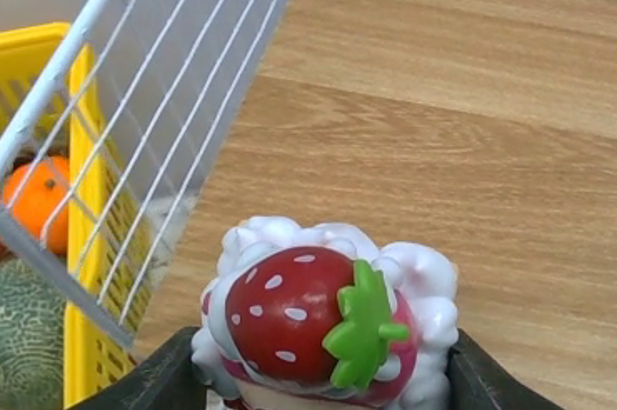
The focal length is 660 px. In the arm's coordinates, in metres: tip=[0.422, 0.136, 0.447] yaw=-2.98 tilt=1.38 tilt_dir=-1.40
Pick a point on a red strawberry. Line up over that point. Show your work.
Red strawberry: pixel (282, 307)
Spot straight below the gripper: (324, 343)
Error right in the image ≈ -0.002 m
Error up in the image ≈ -0.009 m (measured in the arm's xy plane; from this camera angle, the point appears above the landing spot)
Image right, in the arm's axes = (cos(yaw), sin(yaw)) = (cos(-2.98), sin(-2.98)) = (-0.987, -0.161)
Image up, in the arm's axes = (-sin(yaw), cos(yaw)) = (0.161, -0.987)
Move = error right × image right + error up × image up = -0.002 × (-0.987, -0.161) + (-0.009) × (0.161, -0.987) = (0.001, 0.009) m
Target = tip + move = (0.422, 0.136) + (0.001, 0.009) = (0.423, 0.145) m
Distance to move = √(0.001² + 0.009²) = 0.009 m
Lined up to begin with (within 0.02 m)? 0.009 < 0.02, so yes
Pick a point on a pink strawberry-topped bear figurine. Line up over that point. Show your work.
Pink strawberry-topped bear figurine: pixel (326, 335)
Spot straight below the gripper: (324, 343)
Error right in the image ≈ 0.005 m
Error up in the image ≈ -0.013 m
Image right, in the arm's axes = (cos(yaw), sin(yaw)) = (cos(-2.98), sin(-2.98)) = (-0.987, -0.161)
Image up, in the arm's axes = (-sin(yaw), cos(yaw)) = (0.161, -0.987)
Move = error right × image right + error up × image up = 0.005 × (-0.987, -0.161) + (-0.013) × (0.161, -0.987) = (-0.007, 0.012) m
Target = tip + move = (0.422, 0.136) + (-0.007, 0.012) = (0.415, 0.148) m
Distance to move = √((-0.007)² + 0.012²) = 0.014 m
Lined up to begin with (within 0.02 m)? 0.014 < 0.02, so yes
